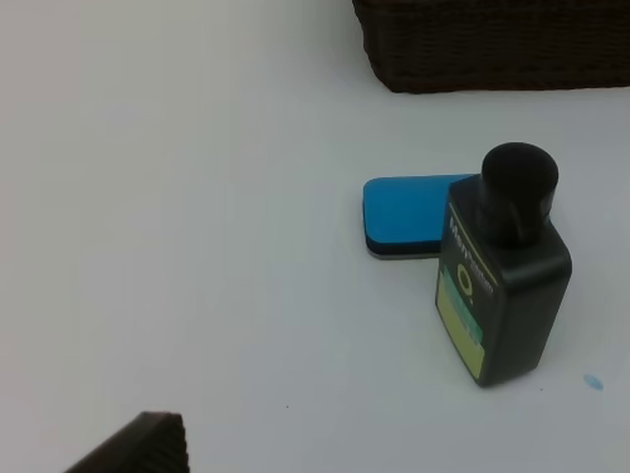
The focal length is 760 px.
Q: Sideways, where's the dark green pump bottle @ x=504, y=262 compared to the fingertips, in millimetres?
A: right by 39 millimetres
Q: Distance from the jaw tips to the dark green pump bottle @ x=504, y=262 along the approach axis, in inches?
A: 7.6 inches
